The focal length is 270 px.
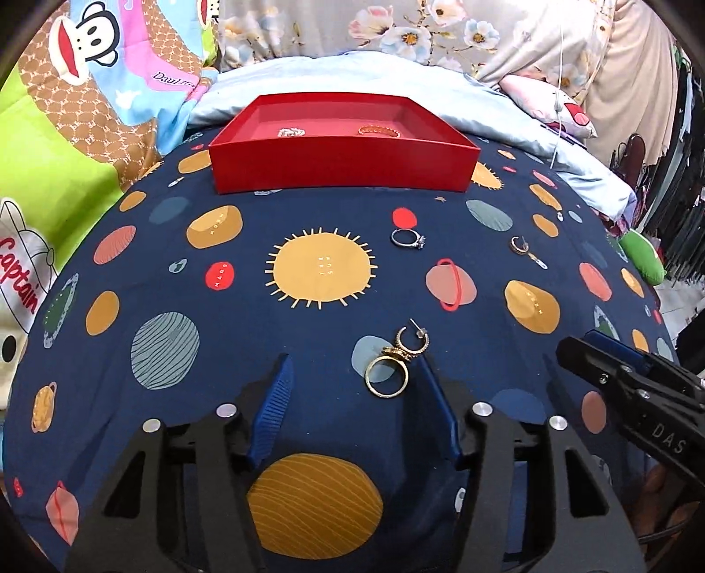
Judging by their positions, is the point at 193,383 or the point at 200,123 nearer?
the point at 193,383

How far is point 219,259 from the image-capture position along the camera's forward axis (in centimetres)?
16.4

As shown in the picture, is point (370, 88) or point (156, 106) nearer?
point (156, 106)

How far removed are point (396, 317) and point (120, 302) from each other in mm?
182

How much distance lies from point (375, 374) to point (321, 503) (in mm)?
66

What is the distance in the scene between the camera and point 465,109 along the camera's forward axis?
435 mm

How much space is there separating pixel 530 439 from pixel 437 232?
164mm

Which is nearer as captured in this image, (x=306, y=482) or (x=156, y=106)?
(x=306, y=482)

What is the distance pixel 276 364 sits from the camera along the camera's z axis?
4.14 inches

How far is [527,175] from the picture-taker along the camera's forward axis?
0.322 metres

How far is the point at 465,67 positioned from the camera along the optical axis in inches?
33.12

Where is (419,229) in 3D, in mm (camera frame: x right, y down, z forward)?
(51, -43, 198)

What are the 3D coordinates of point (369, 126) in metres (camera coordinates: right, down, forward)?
(0.024, -0.227, 0.335)

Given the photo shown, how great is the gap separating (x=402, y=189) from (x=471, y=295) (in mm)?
122

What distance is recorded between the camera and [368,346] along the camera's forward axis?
0.134 metres

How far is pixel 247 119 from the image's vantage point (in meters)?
0.282

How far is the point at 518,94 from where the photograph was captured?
2.476ft

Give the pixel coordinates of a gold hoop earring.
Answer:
(412, 342)
